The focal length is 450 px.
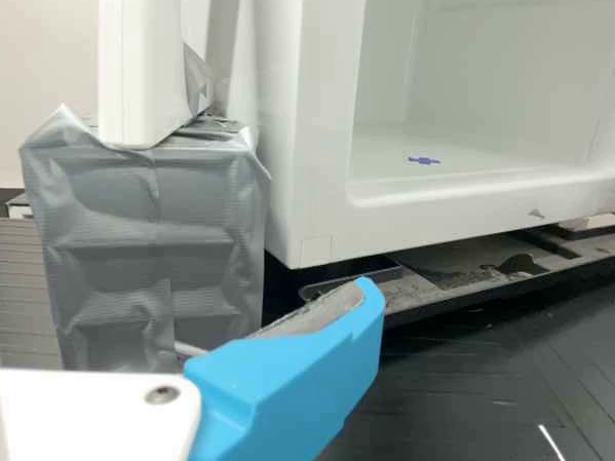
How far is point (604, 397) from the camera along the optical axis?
0.708 feet

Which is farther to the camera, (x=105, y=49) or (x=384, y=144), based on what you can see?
(x=384, y=144)

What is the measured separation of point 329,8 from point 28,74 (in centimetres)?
79.3

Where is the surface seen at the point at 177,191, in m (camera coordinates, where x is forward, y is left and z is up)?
(0.182, 0.053, 0.016)

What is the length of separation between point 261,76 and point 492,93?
0.900 ft

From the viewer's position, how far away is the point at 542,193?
30.7 centimetres

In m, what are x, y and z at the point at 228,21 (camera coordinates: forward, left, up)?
(0.262, 0.046, 0.122)

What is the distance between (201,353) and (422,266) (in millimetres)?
156

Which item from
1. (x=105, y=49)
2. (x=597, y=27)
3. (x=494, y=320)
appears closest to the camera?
(x=105, y=49)

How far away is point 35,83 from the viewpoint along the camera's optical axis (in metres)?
0.798

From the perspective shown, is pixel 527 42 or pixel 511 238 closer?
pixel 511 238

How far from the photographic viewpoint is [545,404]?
0.210 m

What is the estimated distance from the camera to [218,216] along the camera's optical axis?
0.189 m

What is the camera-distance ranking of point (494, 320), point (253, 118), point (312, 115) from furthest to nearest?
point (494, 320) → point (253, 118) → point (312, 115)

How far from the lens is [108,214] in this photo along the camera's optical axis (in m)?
0.180

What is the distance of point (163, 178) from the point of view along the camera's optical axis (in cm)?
17.9

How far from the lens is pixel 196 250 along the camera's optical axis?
19.3 centimetres

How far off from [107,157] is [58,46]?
767 mm

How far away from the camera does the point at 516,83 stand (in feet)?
1.306

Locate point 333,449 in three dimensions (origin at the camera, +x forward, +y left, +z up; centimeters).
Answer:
(18.0, -1.0, -8.7)

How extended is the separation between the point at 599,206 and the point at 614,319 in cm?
9.8

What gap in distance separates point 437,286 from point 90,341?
189mm

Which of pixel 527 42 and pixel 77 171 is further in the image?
pixel 527 42
